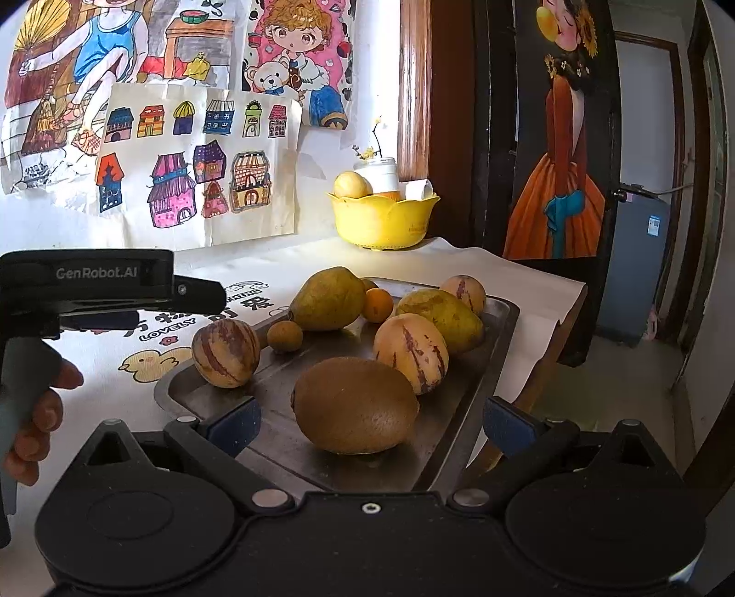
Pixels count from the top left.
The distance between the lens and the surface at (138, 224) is 40 centimeters.
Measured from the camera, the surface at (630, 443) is 7 centimeters away.
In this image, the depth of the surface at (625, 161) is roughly 157 centimeters.
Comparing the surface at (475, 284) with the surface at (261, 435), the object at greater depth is the surface at (475, 284).
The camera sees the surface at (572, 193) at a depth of 98 centimeters.
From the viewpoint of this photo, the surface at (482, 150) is 78 centimeters away.
